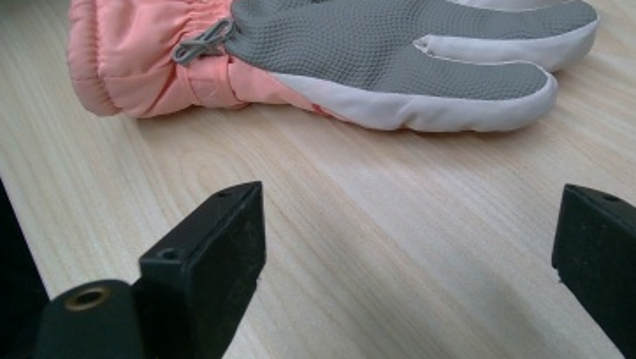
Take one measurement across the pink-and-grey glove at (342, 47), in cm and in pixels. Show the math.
Physical size ~ 18.8 cm
Edges: (99, 47), (589, 47)
Apparent size = 589 - 99 = 490 px
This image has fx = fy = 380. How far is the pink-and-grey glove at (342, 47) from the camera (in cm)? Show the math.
Distance = focal length * physical size / apparent size = 380 * 18.8 / 490 = 14.6 cm
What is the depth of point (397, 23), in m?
0.15
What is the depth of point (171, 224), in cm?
15.2
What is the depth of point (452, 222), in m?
0.14
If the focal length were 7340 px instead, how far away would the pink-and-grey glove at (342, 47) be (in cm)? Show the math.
Distance = focal length * physical size / apparent size = 7340 * 18.8 / 490 = 281.6 cm
